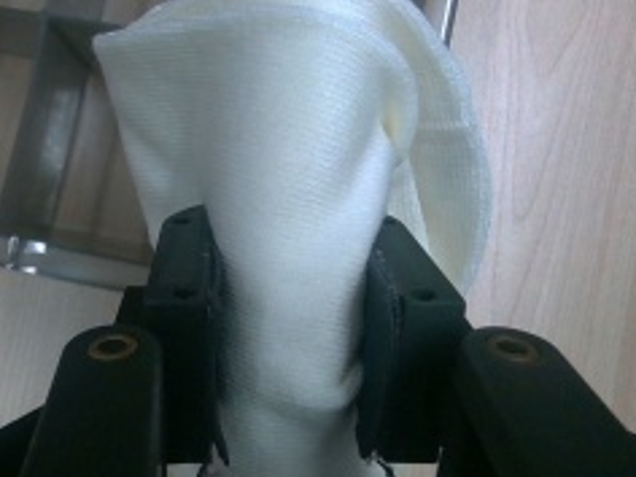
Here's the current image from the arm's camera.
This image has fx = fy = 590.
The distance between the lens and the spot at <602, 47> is 25.5 cm.
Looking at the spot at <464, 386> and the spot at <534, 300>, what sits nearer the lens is the spot at <464, 386>.
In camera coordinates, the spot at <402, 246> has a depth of 9.7 cm.
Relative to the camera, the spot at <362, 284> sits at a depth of 9.4 cm.
